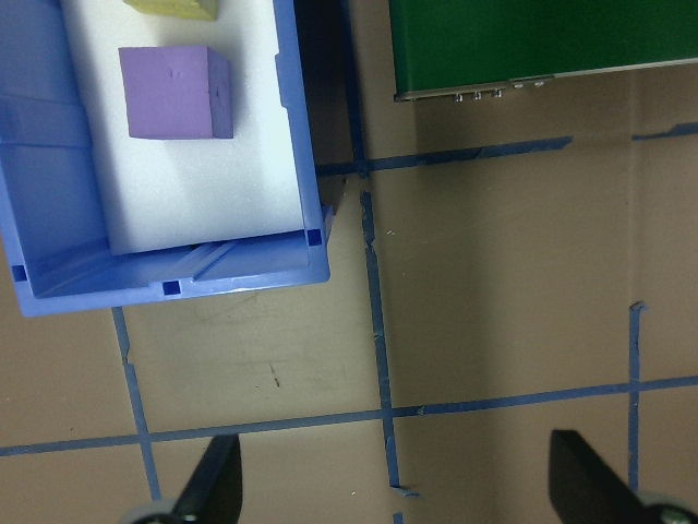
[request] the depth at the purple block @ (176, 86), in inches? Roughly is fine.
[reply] 13
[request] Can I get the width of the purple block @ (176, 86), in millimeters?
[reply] 73
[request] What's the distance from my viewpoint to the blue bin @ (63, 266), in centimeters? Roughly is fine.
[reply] 36
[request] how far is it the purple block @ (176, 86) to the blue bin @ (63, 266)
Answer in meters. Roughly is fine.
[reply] 0.15
